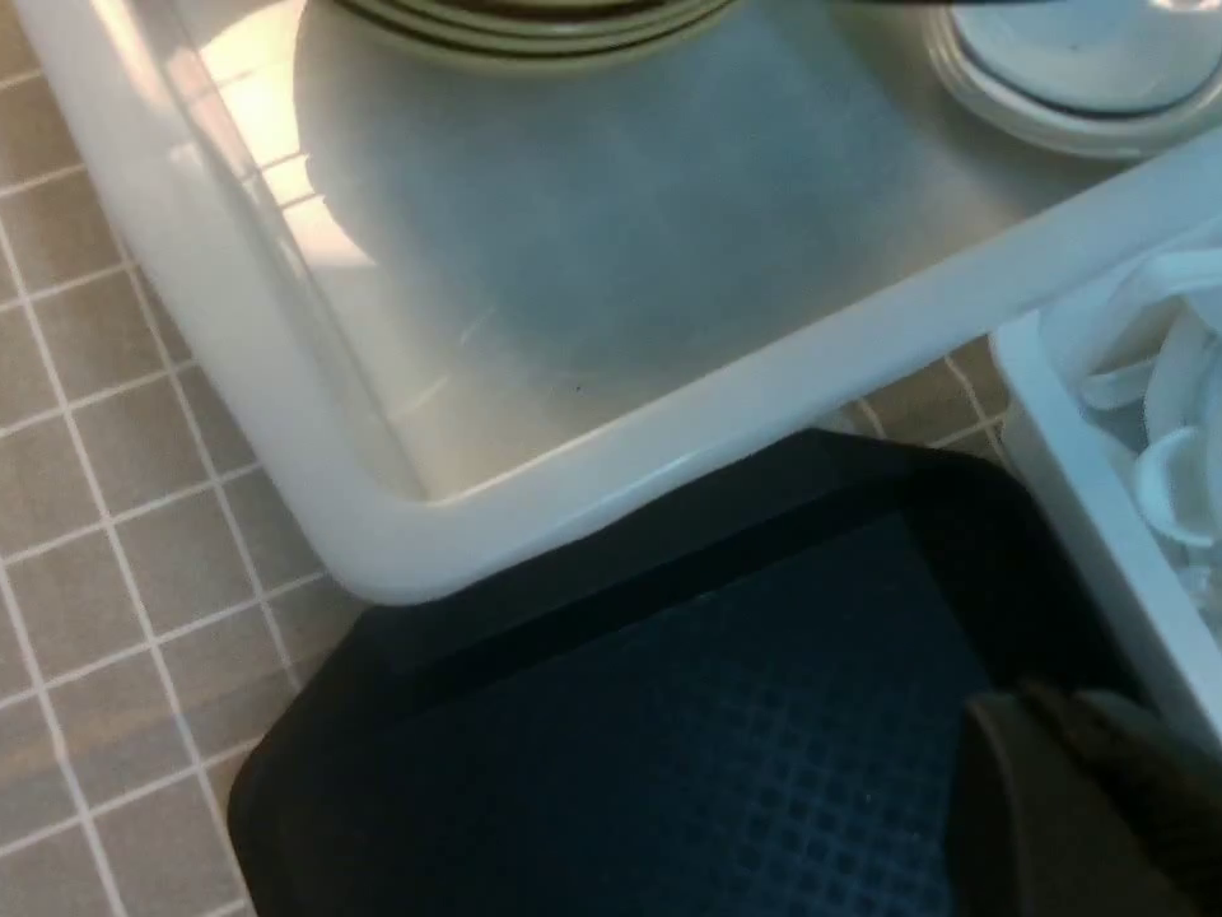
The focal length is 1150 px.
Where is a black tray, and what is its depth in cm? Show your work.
Position in the image: (634, 734)
Opposite edges: (317, 677), (1128, 672)
Size in the image = sqrt((1128 - 317)^2 + (677 - 672)^2) = 811 px
Physical size ≈ 27.8 cm
Distance = focal length * physical size / size in the image = 1150 * 27.8 / 811 = 39.4 cm
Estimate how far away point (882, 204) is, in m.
0.464
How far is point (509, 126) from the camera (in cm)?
46.6
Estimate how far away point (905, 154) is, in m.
0.471
